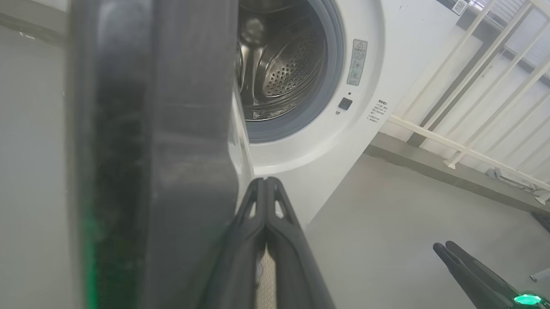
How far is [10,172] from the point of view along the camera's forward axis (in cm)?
56.7

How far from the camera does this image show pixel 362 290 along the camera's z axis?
0.749m

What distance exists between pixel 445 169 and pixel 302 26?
1552 mm

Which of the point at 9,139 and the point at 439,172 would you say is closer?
the point at 9,139

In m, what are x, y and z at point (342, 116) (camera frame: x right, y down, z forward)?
(0.133, -0.075, 0.511)

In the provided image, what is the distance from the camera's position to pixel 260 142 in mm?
546

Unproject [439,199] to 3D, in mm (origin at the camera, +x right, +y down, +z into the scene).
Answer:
(884, 244, 1398)

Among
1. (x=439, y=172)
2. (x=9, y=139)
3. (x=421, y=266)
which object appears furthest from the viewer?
(x=439, y=172)

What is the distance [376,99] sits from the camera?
1.573ft

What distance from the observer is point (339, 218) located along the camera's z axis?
0.943 meters

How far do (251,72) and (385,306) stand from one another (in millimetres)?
731

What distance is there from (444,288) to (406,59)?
85.8 cm

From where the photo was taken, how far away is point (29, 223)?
51.3 cm

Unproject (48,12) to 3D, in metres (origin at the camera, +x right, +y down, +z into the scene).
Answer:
(-1.016, -0.636, 1.053)

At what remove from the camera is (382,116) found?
1.625 feet

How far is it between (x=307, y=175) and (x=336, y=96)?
7.44 inches

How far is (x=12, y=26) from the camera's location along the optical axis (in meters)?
0.937

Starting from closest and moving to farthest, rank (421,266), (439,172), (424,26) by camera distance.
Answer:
(424,26)
(421,266)
(439,172)

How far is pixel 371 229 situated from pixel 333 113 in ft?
2.089

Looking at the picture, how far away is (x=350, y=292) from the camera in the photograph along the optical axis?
2.379ft

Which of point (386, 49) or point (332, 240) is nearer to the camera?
point (386, 49)

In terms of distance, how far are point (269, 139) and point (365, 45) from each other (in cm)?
25.5
